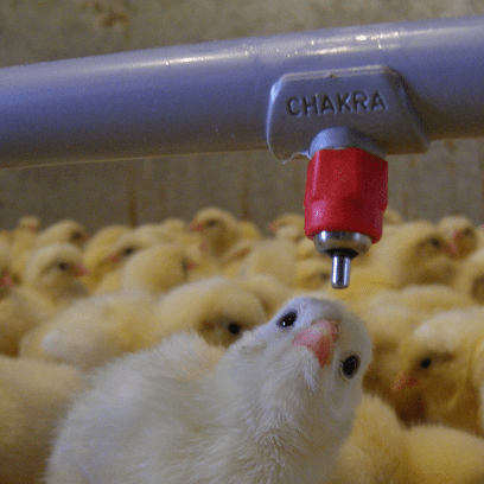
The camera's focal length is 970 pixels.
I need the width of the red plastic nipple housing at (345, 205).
I'd put it at 1.8 cm.

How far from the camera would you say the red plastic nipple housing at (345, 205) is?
Roughly 21.7 cm.

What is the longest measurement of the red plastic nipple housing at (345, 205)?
close to 3.1 cm

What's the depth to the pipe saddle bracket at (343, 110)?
It's about 21.3 cm away.

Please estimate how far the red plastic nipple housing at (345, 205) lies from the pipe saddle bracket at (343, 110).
Around 2.1 cm.

